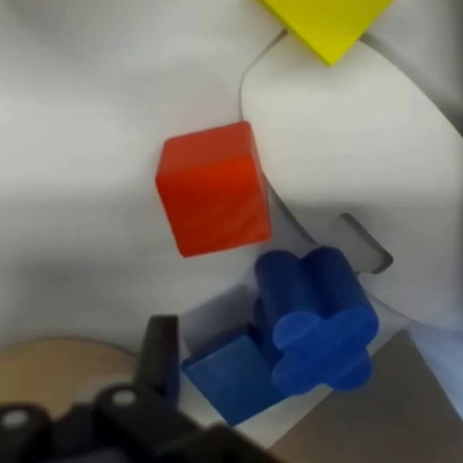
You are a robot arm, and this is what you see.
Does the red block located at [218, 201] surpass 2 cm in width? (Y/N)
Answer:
Y
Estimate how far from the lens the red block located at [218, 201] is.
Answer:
Roughly 17.7 cm.
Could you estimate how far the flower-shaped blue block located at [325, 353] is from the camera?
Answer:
19.4 cm or so.
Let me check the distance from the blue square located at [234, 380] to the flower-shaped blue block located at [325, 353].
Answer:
roughly 4.6 cm
